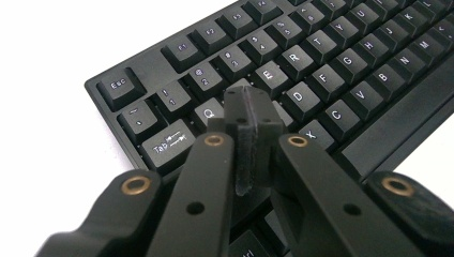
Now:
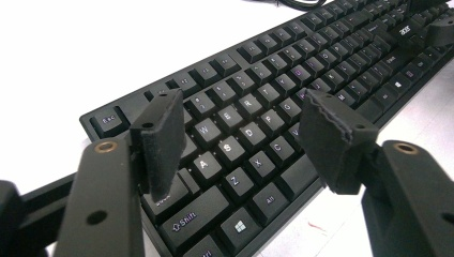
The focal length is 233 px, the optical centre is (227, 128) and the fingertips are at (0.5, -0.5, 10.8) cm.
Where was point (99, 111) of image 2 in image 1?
[106, 75]
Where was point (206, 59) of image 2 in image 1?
[235, 3]
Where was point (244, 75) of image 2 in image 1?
[288, 21]
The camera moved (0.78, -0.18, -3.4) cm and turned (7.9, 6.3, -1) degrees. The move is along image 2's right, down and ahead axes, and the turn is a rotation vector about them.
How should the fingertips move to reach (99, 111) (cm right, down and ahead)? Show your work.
Same point in image 1: (106, 75)
Lens distortion: small
Corrected for the turn = (106, 75) rotated by (-7.9, -6.3, 1) degrees = (75, 103)
Shift in x = 75 - 99 = -24 px
Pixels from centre = 75 - 227 = -152 px
Depth = (focal length × move right - pixels from centre × move ahead) / shift = (233 × 0.78 - (-152) × (-3.4)) / (-24) = (181.74 - 516.8) / (-24) = -335.06 / (-24) = 14.0 cm
Right of the camera = (x - centre x) × depth / focal length = (99 - 227) × 14.0 / 233 = -7.7 cm
Down from the camera = (y - centre y) × depth / focal length = (111 - 128) × 14.0 / 233 = -1.0 cm
Offset = (right, down, depth) - fingertips = (-7.7, -1.0, 14.0) - (0.5, -0.5, 10.8) = (-8.2, -0.5, 3.2) cm
Between the fingers? no
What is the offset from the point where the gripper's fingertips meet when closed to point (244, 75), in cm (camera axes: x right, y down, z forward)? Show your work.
Same point in image 1: (288, 21)
Lens distortion: small
Corrected for the turn = (288, 21) rotated by (-7.9, -6.3, 1) degrees = (260, 60)
Shift in x = 260 - 244 = 16 px
Pixels from centre = 260 - 227 = 33 px
Depth = (focal length × move right - pixels from centre × move ahead) / shift = (233 × 0.78 - 33 × (-3.4)) / 16 = (181.74 - (-112.2)) / 16 = 293.94 / 16 = 18.4 cm
Right of the camera = (x - centre x) × depth / focal length = (244 - 227) × 18.4 / 233 = 1.3 cm
Down from the camera = (y - centre y) × depth / focal length = (75 - 128) × 18.4 / 233 = -4.2 cm
Offset = (right, down, depth) - fingertips = (1.3, -4.2, 18.4) - (0.5, -0.5, 10.8) = (0.8, -3.7, 7.6) cm
Between the fingers? no
